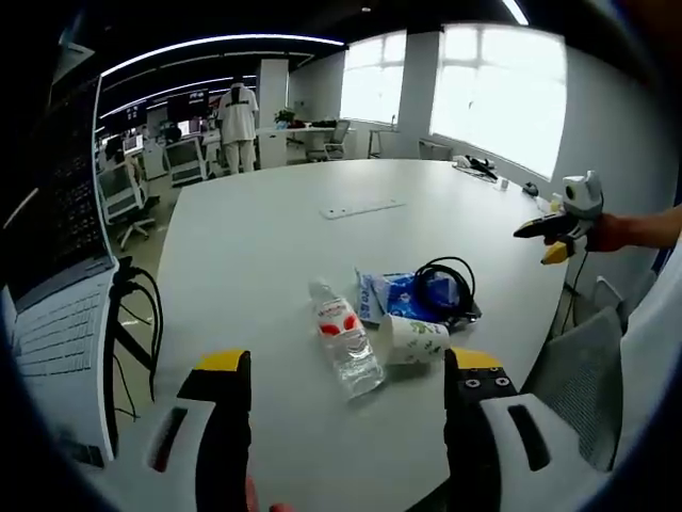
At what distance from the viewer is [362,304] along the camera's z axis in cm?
33.5

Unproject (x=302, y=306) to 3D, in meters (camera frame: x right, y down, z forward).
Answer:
(-0.073, 0.084, 0.346)

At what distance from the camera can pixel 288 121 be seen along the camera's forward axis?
10.416ft

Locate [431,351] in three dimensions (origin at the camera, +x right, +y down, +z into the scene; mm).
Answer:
(101, 119, 243)

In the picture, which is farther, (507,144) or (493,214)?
(507,144)

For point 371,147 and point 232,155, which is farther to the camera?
point 371,147

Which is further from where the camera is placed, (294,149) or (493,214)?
(294,149)

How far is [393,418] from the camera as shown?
0.210 m

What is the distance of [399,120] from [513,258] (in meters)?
3.264

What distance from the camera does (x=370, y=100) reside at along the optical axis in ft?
11.116

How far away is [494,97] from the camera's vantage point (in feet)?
5.615

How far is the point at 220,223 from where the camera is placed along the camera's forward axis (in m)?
0.539

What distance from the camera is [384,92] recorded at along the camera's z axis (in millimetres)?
3064

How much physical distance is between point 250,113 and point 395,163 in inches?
80.13

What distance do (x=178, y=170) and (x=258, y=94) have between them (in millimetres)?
3967

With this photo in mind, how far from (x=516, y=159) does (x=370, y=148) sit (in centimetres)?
219.6

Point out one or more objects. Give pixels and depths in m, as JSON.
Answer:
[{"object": "table", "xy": [265, 234], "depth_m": 0.508}, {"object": "bottle", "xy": [345, 337], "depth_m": 0.249}]

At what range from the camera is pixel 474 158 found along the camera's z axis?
159.0 centimetres
